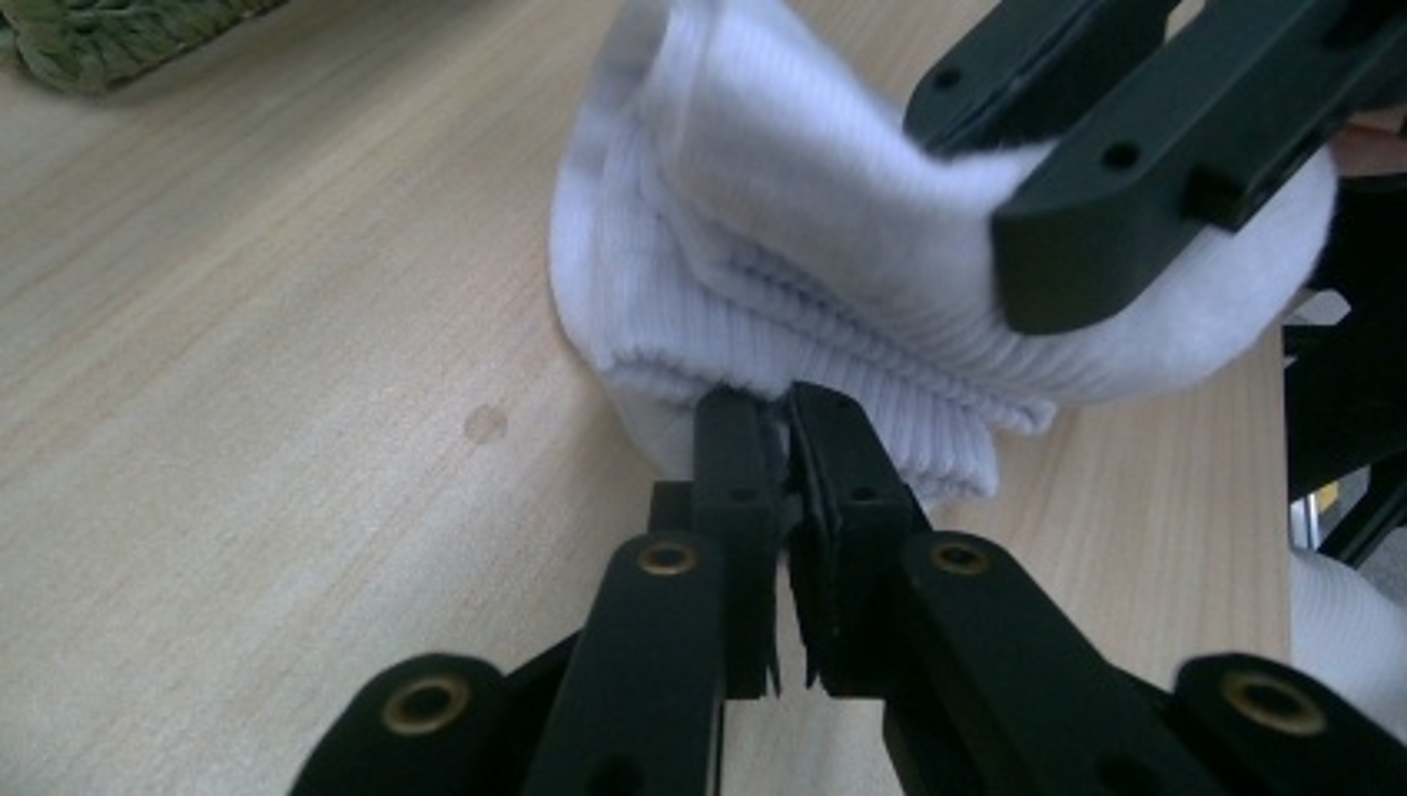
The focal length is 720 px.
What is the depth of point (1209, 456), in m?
0.159
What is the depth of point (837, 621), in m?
0.066
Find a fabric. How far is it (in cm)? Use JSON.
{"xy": [774, 243], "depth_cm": 8.4}
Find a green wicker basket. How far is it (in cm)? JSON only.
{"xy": [84, 41], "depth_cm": 10.3}
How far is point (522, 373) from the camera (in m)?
0.112
